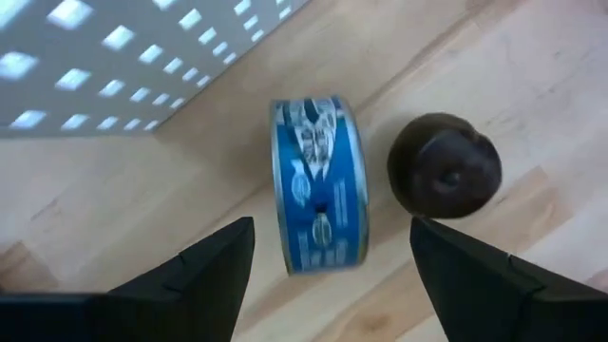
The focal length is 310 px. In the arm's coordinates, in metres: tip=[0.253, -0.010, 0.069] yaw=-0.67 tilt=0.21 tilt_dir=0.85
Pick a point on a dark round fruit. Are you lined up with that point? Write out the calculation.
Dark round fruit: at (444, 160)
Where the gripper would land: (334, 224)
Offset right in the image ≈ 0.055 m
Offset up in the image ≈ 0.021 m
Image right, in the arm's axes = (cos(yaw), sin(yaw)) = (cos(-0.67), sin(-0.67)) = (0.784, -0.621)
Image up, in the arm's axes = (-sin(yaw), cos(yaw)) = (0.621, 0.784)
Move = offset right × image right + offset up × image up = 0.055 × (0.784, -0.621) + 0.021 × (0.621, 0.784) = (0.056, -0.018) m
New position = tip + move = (0.253, -0.010) + (0.056, -0.018) = (0.309, -0.028) m
Length of the move = √(0.056² + (-0.018)²) = 0.059 m
Lined up (within 0.02 m)? 0.059 ≥ 0.02, so no
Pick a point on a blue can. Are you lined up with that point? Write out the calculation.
Blue can: at (317, 157)
Where the gripper would land: (334, 224)
Offset right in the image ≈ -0.006 m
Offset up in the image ≈ 0.024 m
Image right, in the arm's axes = (cos(yaw), sin(yaw)) = (cos(-0.67), sin(-0.67)) = (0.784, -0.621)
Image up, in the arm's axes = (-sin(yaw), cos(yaw)) = (0.621, 0.784)
Move = offset right × image right + offset up × image up = -0.006 × (0.784, -0.621) + 0.024 × (0.621, 0.784) = (0.010, 0.023) m
New position = tip + move = (0.253, -0.010) + (0.010, 0.023) = (0.263, 0.013) m
Length of the move = √(0.010² + 0.023²) = 0.025 m
Lined up (within 0.02 m)? 0.025 ≥ 0.02, so no
